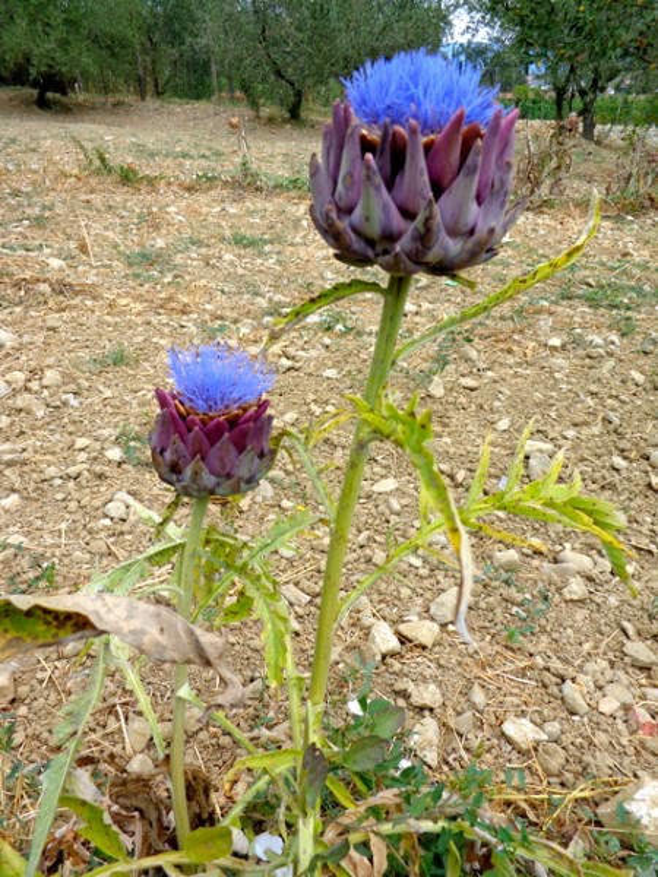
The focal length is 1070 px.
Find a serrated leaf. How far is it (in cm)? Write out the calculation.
Position in the image: (511, 287)
Edges: (394, 363), (600, 224)
Size in pixels = sqrt((600 - 394)**2 + (363 - 224)**2) = 249 px
Actual size ~ 15.4 cm
Depth = focal length * actual size / size in pixels = 1070 * 15.4 / 249 = 66.2 cm
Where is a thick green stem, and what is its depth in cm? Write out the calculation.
Position in the image: (351, 500)
Edges: (307, 741), (395, 281)
Size in pixels = sqrt((395 - 307)**2 + (741 - 281)**2) = 468 px
Actual size ~ 30.3 cm
Depth = focal length * actual size / size in pixels = 1070 * 30.3 / 468 = 69.3 cm
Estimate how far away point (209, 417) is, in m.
0.714
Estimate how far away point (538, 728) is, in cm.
88.8
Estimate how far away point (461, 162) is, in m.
0.631
